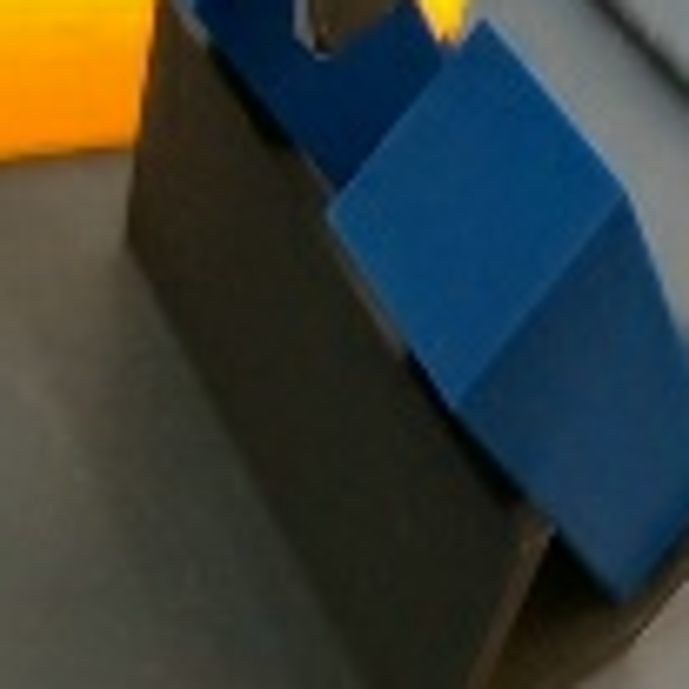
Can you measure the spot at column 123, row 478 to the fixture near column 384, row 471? 0.056 meters
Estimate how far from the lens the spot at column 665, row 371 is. 0.160 meters
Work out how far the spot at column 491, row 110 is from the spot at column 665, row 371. 0.047 meters
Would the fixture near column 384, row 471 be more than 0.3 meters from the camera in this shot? Nope
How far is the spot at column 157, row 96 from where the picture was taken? 0.222 meters
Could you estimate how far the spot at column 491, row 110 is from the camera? 0.137 meters
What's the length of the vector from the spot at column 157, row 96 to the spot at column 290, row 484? 0.068 meters
